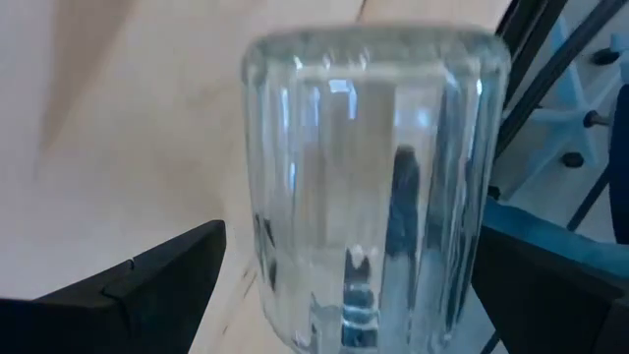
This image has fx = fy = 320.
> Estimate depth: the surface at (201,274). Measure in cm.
8.9 cm
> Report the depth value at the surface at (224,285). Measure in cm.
12.6 cm
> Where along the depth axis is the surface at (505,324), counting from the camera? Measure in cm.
8.3 cm
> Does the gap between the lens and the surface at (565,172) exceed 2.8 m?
nope
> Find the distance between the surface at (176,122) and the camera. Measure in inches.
4.0 in
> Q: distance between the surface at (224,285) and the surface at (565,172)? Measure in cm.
144.5 cm
